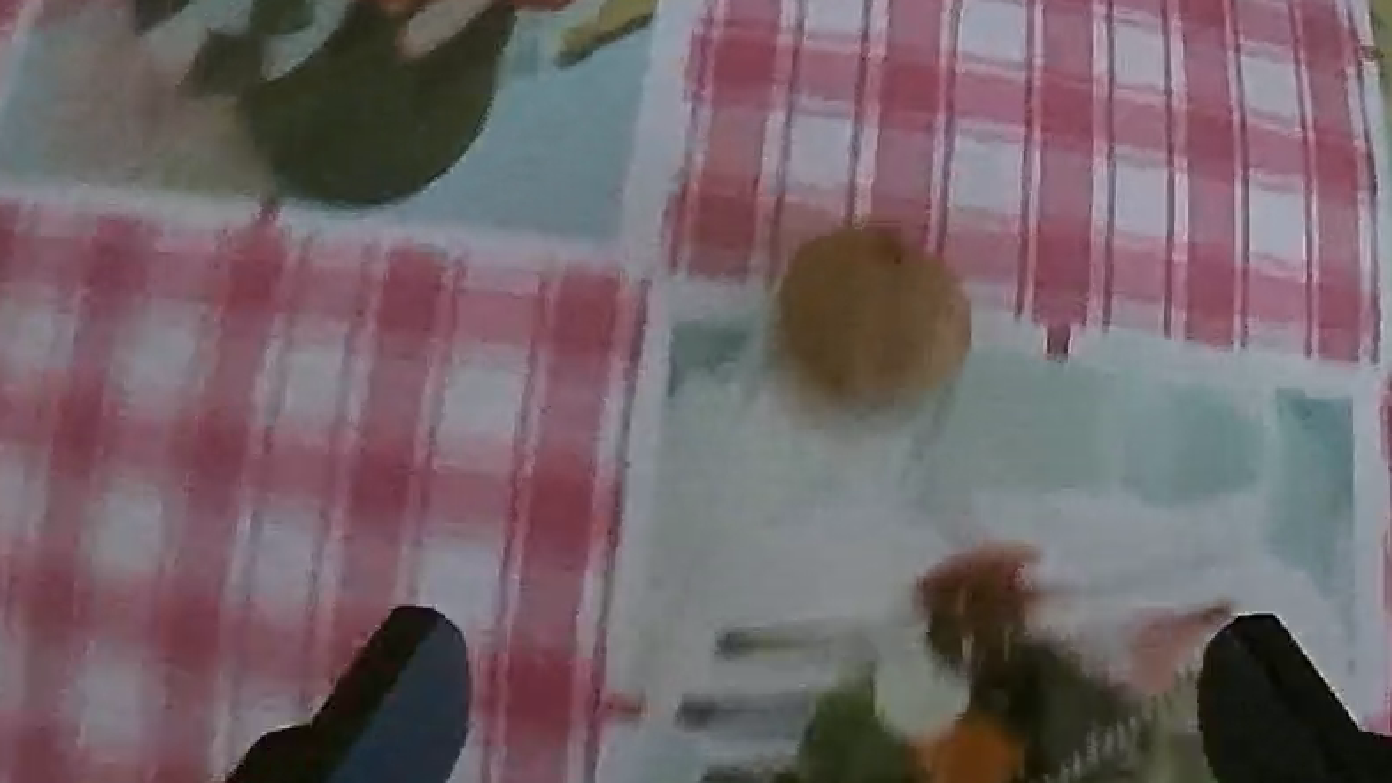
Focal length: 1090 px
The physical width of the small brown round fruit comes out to 1.0 inches.
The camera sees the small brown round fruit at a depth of 5.6 inches.
